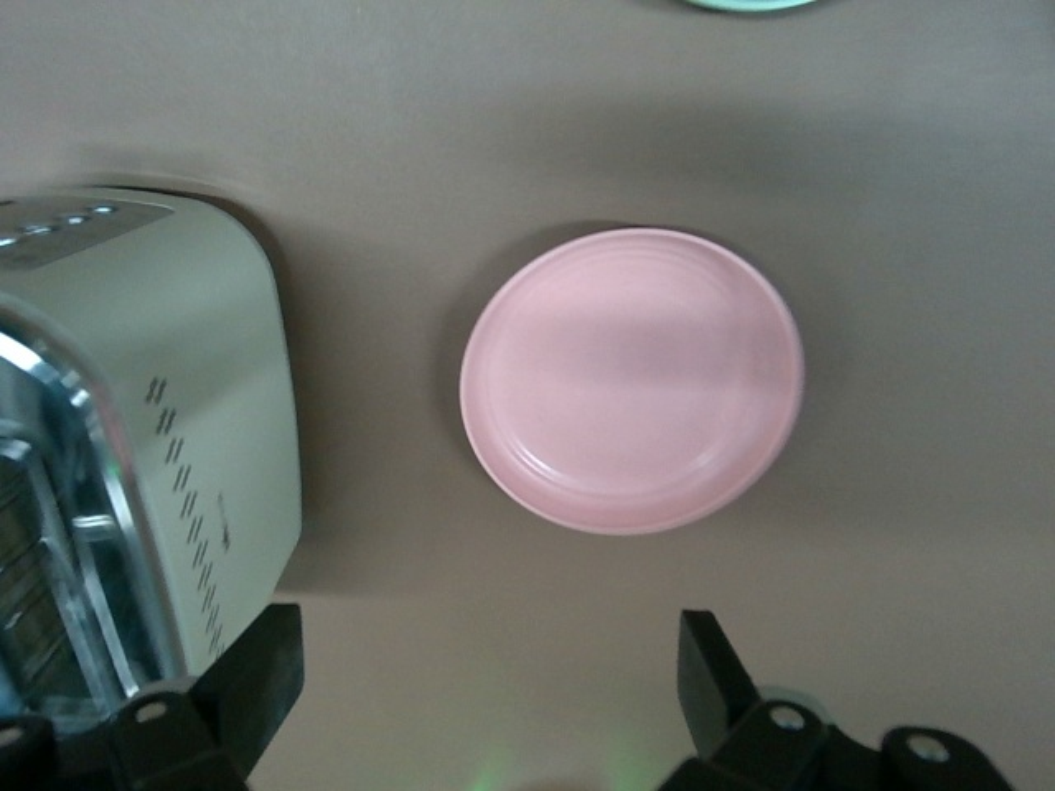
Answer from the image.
The real width of the pink plate is roughly 20.2 cm.
Of the pink plate and the toaster, the one in front from the camera's view is the toaster.
